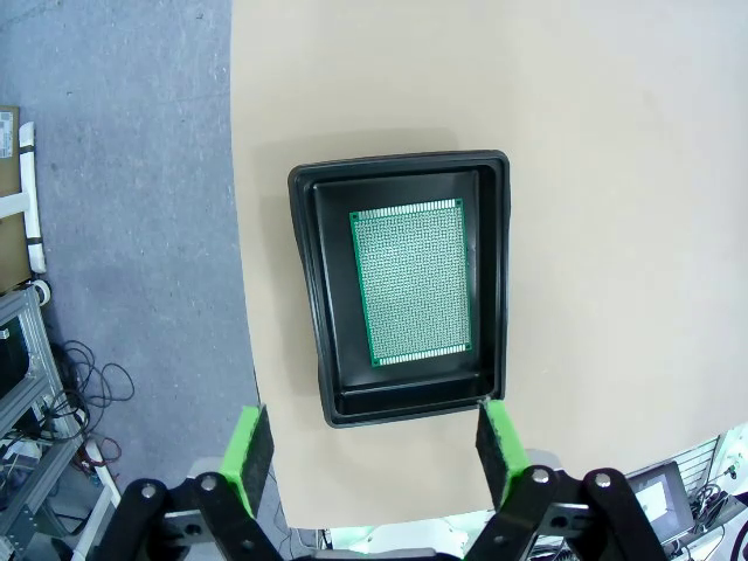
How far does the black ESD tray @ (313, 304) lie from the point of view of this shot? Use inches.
10.4
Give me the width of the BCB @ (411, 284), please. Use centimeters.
7.9
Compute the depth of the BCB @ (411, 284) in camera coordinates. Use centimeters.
30.1
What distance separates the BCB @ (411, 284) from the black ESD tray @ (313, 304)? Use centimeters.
7.6
